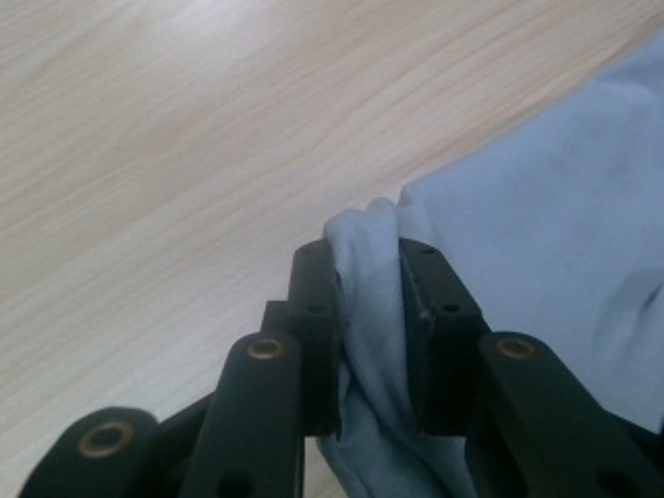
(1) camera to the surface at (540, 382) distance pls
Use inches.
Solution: The surface at (540, 382) sits about 2.5 inches away.
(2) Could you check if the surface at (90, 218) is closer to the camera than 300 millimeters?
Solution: Yes.
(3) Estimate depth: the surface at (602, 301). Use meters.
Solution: Roughly 0.179 meters from the viewpoint.
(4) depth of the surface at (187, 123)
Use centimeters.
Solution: It's roughly 23.3 centimeters from the lens.
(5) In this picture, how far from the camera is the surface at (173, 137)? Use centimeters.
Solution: Depth: 23.0 centimeters.
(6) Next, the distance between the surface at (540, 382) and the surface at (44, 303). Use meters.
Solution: I get 0.209 meters.
